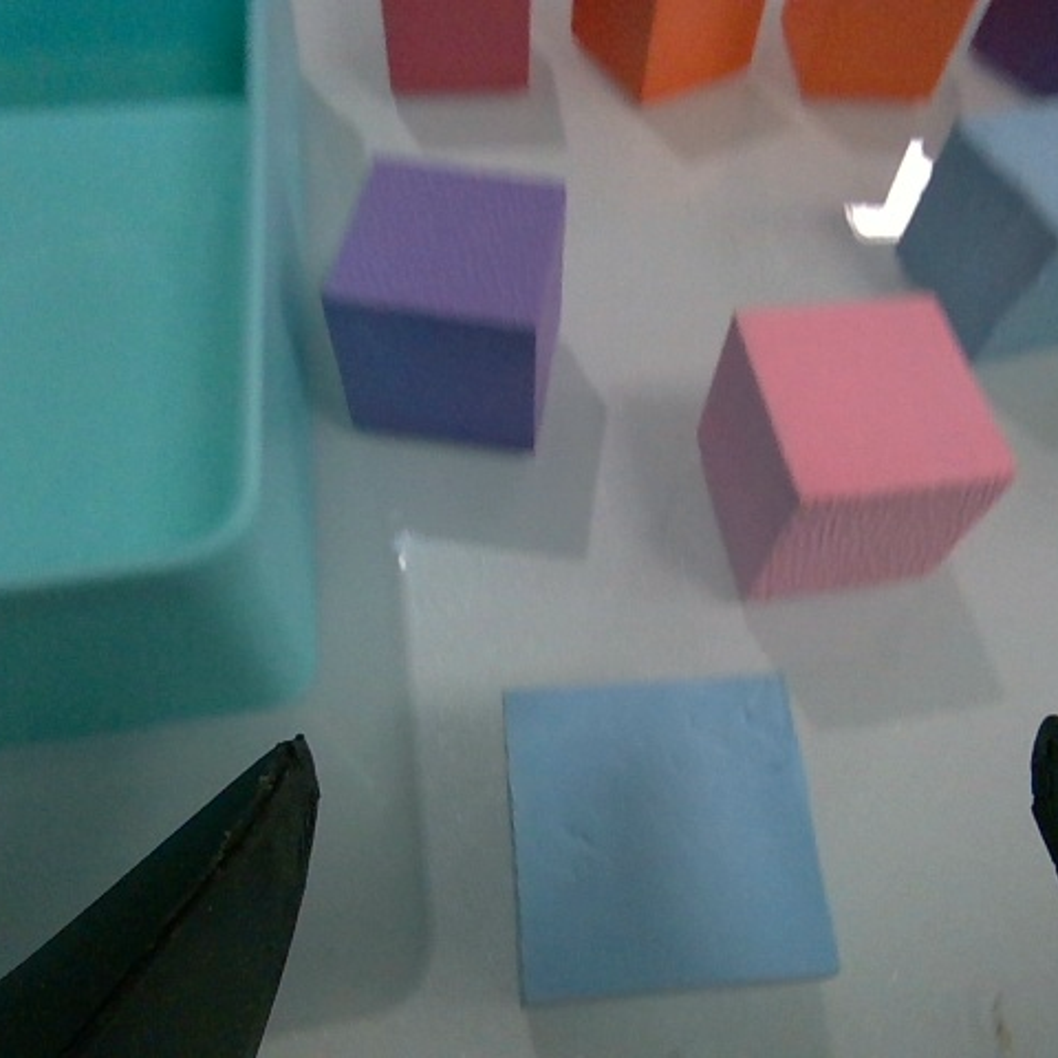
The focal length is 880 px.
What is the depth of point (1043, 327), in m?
0.309
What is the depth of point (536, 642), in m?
0.256
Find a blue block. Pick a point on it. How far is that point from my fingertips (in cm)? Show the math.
Where the fingertips would meet: at (647, 727), depth ≈ 10.2 cm
Blue block: at (662, 810), depth ≈ 17.4 cm
Ahead = object depth - fingertip depth = 17.4 - 10.2 = 7.2 cm
Right of the fingertips ≈ 0.9 cm
Down from the fingertips ≈ 3.2 cm
Straight-line distance = sqrt(ahead^2 + right^2 + down^2) = sqrt(7.2^2 + 0.9^2 + 3.2^2) = 7.9 cm
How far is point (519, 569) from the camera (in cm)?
26.7
